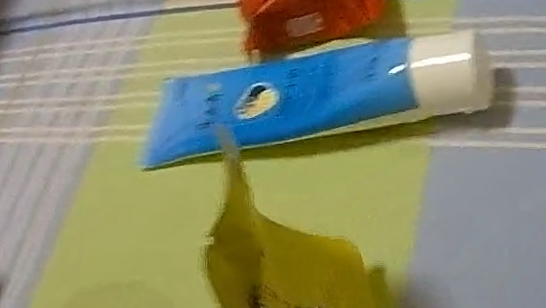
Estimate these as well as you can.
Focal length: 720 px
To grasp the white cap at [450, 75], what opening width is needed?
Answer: 1.0 in
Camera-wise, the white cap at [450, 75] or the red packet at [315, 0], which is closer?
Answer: the white cap
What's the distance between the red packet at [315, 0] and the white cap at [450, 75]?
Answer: 2.9 in
